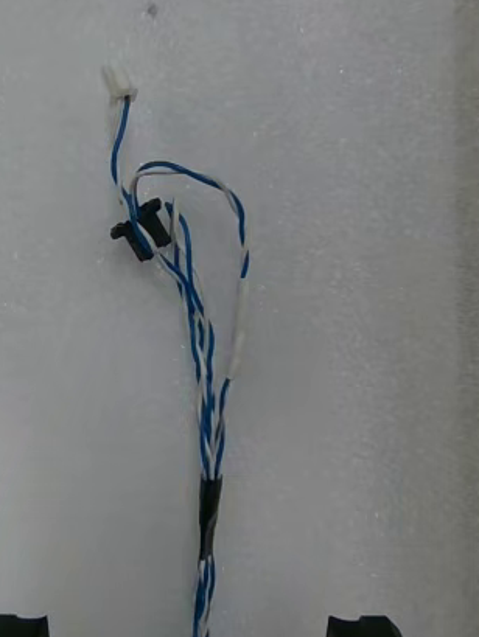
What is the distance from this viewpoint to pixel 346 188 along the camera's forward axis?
0.143 metres

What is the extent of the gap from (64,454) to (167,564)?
37 millimetres

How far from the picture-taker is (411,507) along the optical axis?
0.490 ft

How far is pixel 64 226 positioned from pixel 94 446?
2.08 inches

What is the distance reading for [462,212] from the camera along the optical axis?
0.474 ft

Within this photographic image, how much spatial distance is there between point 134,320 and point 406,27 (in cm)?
9.0

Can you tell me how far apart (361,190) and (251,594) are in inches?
3.95

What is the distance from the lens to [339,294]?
0.145m

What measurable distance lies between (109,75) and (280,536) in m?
0.116

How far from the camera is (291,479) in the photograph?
5.81 inches

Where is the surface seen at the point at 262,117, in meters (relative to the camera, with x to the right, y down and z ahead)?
(0.005, -0.046, 0.141)

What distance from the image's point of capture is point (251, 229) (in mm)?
143

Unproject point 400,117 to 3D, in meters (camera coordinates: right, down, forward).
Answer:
(0.036, -0.045, 0.142)

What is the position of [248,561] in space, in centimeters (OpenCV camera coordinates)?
(0.2, 5.9, 14.9)

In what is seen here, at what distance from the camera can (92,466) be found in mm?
145

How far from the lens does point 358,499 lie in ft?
0.488

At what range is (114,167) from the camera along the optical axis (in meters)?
0.141

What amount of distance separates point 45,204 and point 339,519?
103 millimetres
